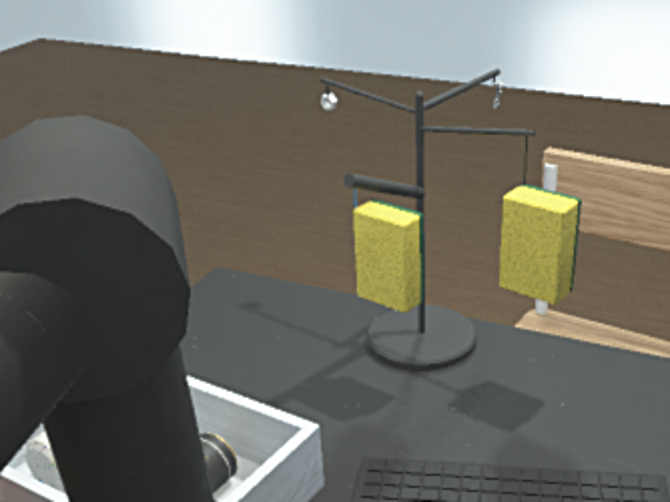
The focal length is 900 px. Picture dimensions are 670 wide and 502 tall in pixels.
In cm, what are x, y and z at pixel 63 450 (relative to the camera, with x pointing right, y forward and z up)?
(-13.9, 46.5, -10.3)

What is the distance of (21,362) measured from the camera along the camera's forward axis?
0.375m

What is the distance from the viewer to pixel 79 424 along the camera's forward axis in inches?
17.68

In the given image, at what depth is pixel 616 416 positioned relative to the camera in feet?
3.123

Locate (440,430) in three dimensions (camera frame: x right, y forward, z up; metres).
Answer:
(0.113, 0.951, -0.193)

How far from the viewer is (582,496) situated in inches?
32.28

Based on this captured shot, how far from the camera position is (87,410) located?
445 mm

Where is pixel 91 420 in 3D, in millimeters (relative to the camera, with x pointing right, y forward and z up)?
(-120, 448, -84)

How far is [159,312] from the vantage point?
41.0 centimetres

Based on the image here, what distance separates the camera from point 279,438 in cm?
87.8

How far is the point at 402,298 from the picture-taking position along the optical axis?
0.939 meters

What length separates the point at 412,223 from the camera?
909mm
